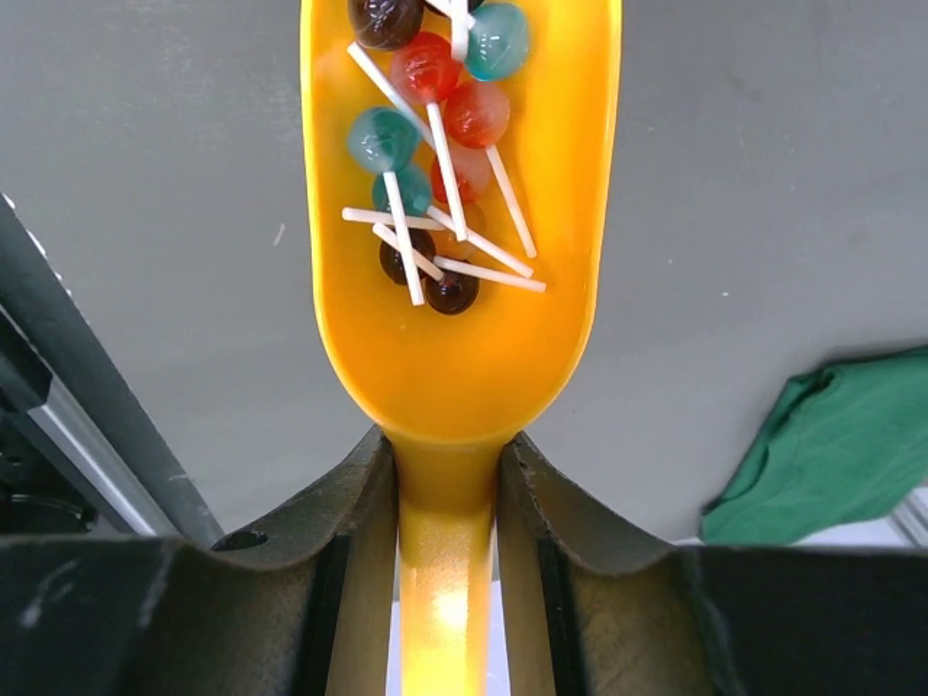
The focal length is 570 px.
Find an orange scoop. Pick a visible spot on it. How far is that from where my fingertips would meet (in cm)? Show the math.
Where the fingertips would meet: pixel (449, 430), depth: about 14.9 cm
Orange scoop: pixel (450, 384), depth: about 12.2 cm
Ahead = object depth - fingertip depth = 12.2 - 14.9 = -2.7 cm
Right of the fingertips: about 0.1 cm
Down from the fingertips: about -1.3 cm
Distance = sqrt(ahead^2 + right^2 + down^2) = sqrt((-2.7)^2 + 0.1^2 + (-1.3)^2) = 3.0 cm
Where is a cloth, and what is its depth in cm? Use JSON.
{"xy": [835, 456], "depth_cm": 46.1}
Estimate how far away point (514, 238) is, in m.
0.130
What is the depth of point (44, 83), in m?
0.183
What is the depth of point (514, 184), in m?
0.127
